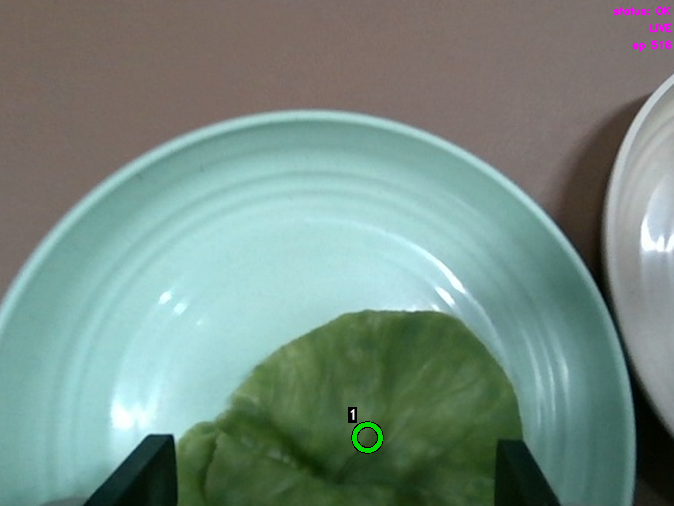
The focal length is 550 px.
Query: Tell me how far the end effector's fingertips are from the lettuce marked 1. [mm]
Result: about 15 millimetres
